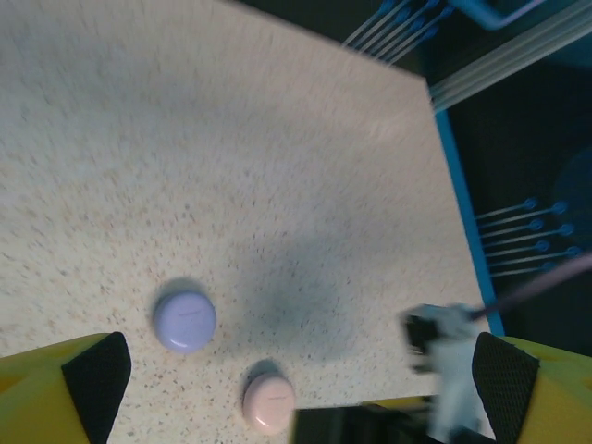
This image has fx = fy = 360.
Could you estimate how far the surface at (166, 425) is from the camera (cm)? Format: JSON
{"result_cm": 27}
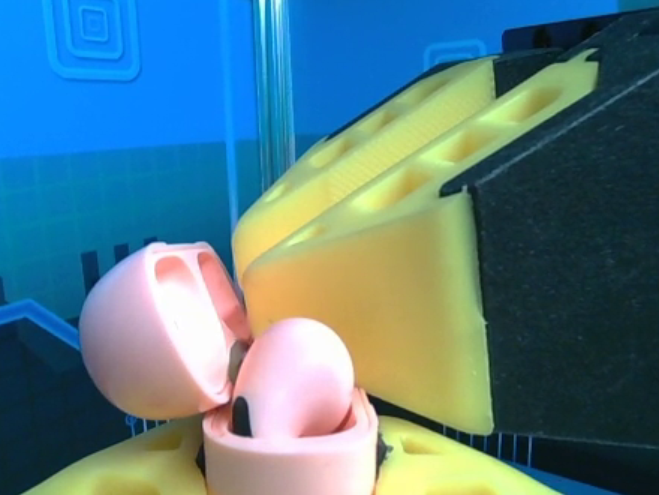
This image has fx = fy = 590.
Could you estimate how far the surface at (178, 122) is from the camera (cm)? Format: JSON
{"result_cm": 71}
